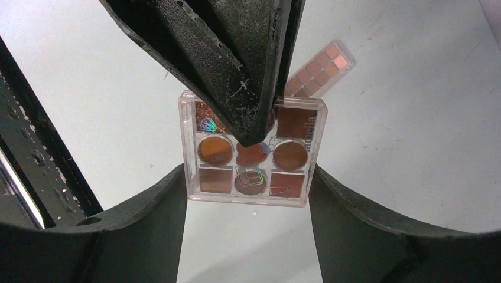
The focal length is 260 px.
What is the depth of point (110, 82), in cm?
35.6
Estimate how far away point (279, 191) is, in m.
0.14
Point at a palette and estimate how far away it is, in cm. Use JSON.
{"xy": [260, 174], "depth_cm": 13.8}
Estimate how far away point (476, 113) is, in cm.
44.1
